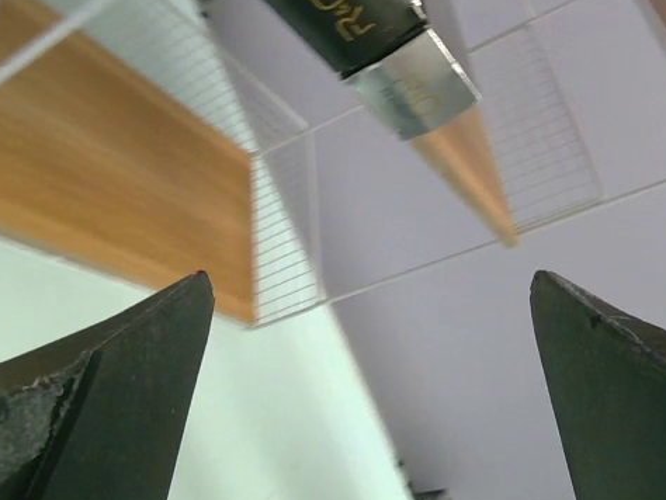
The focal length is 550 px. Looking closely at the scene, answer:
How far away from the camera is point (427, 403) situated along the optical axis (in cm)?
71.3

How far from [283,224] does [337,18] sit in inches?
17.74

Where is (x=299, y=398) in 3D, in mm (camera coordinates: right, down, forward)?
(-31, 143, 543)

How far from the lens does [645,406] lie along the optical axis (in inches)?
3.34

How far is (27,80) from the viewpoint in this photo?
0.372 m

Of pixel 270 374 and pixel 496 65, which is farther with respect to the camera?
pixel 496 65

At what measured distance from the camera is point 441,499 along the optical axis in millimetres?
728

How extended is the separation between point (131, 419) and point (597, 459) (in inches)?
3.52

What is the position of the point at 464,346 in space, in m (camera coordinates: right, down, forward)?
(0.162, 0.118, 0.673)

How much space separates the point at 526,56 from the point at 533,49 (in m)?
0.011

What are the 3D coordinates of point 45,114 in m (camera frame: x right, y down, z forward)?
(-0.192, -0.091, 0.377)

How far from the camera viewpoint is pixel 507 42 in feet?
1.852

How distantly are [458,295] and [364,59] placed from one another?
504 millimetres

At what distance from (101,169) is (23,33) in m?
0.103

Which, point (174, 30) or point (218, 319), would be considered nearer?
point (218, 319)

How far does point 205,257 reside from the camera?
0.470 metres

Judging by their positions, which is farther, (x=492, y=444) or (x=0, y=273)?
(x=492, y=444)

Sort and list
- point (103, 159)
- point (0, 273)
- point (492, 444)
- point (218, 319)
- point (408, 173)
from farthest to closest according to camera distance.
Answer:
1. point (492, 444)
2. point (408, 173)
3. point (218, 319)
4. point (103, 159)
5. point (0, 273)

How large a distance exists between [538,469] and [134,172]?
583mm

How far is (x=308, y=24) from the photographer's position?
0.575ft

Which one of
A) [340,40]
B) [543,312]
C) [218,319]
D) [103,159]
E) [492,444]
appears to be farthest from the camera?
[492,444]

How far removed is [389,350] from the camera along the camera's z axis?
2.335 feet

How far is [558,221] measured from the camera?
1.269ft
